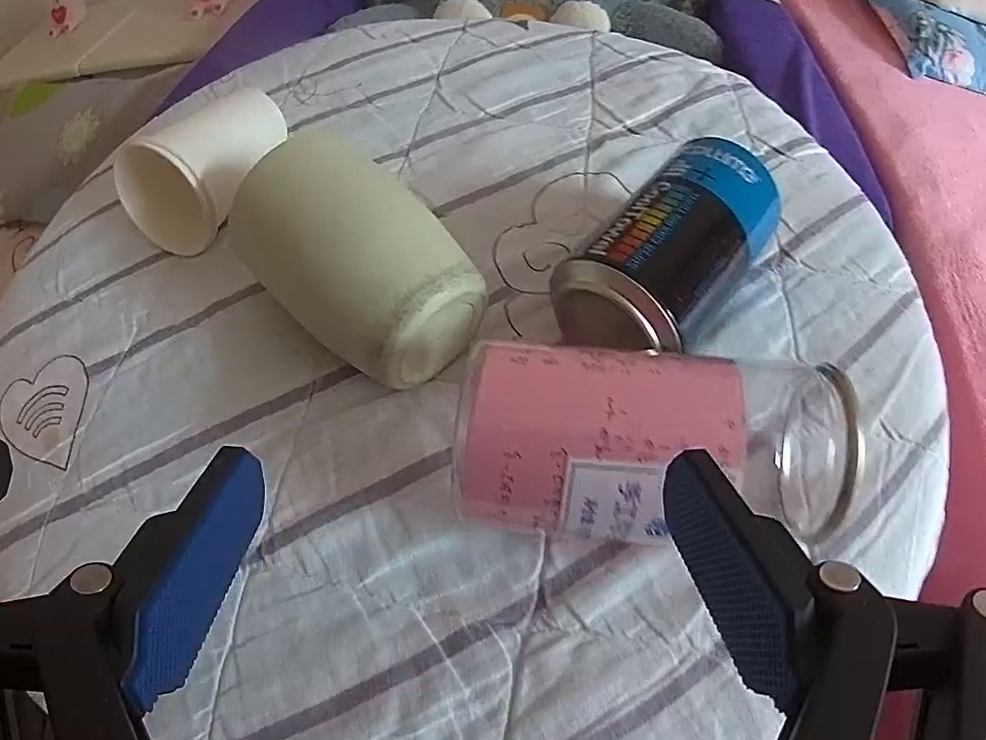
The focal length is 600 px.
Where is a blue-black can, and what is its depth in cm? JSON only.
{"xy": [690, 233], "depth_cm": 22.5}
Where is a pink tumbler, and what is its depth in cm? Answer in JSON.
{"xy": [566, 439], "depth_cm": 17.4}
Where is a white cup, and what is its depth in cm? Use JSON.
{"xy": [182, 167], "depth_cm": 27.1}
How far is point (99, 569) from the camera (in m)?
0.072
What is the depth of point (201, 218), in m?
0.298
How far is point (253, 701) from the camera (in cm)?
17.4
